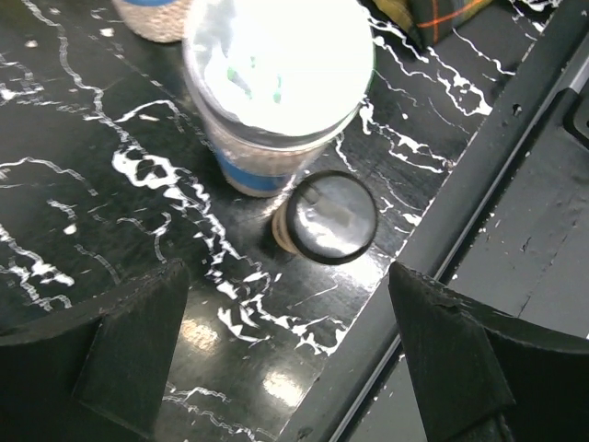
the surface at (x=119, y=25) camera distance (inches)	9.6
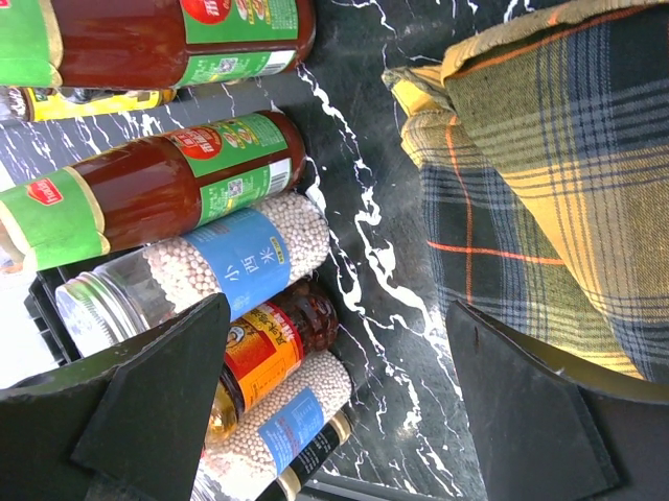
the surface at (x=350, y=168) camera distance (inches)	9.6
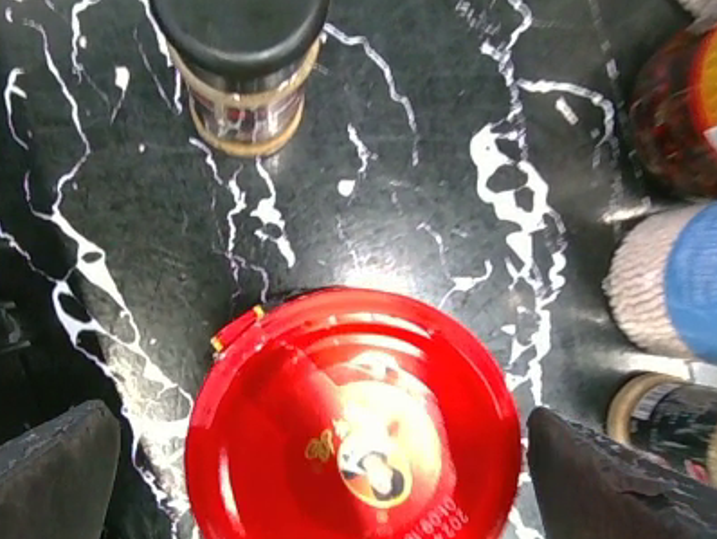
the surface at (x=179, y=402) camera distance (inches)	10.1
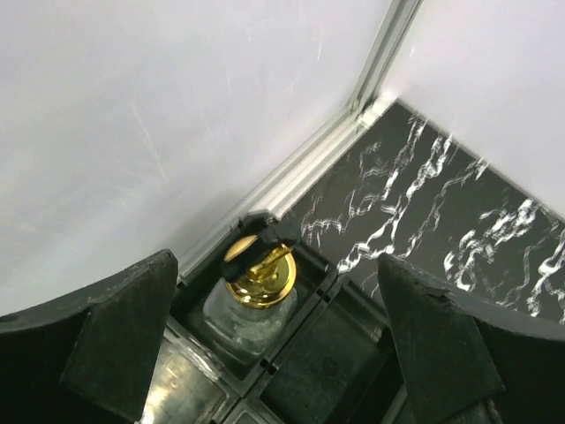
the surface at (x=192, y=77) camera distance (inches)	9.6
